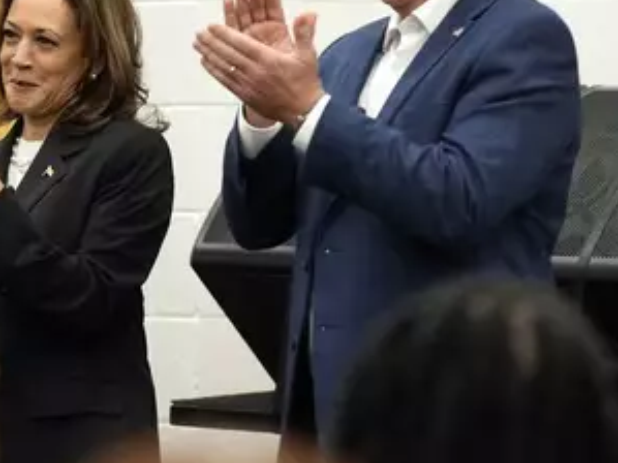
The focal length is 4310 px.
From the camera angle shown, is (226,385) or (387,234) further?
(226,385)

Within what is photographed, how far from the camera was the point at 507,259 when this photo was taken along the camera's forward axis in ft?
17.1

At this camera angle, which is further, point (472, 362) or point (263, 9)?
point (263, 9)

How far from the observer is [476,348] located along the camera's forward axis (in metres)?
2.70

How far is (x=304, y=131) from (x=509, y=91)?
0.29 meters

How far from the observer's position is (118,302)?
590 centimetres

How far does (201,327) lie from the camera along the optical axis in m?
7.87

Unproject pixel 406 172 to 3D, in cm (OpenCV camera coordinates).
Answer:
(11, -7, 501)

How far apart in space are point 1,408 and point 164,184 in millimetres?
445

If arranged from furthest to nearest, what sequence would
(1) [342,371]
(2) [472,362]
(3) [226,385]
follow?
(3) [226,385] → (1) [342,371] → (2) [472,362]

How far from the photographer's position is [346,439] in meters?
2.75

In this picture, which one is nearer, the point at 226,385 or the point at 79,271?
the point at 79,271

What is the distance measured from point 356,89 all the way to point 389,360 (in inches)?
109

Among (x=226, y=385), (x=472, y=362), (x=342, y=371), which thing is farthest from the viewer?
(x=226, y=385)

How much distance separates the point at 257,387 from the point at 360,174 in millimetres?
2907

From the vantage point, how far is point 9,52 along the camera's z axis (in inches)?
240

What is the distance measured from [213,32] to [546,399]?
249 centimetres

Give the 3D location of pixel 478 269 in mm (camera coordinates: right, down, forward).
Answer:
(203, 46, 5177)

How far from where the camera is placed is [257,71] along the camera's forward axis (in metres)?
5.12

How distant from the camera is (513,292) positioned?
2790 mm

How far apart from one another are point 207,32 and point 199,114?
271 centimetres

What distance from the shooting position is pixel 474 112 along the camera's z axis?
520 cm

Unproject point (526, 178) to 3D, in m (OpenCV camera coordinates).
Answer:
(0.26, -0.06, 5.15)
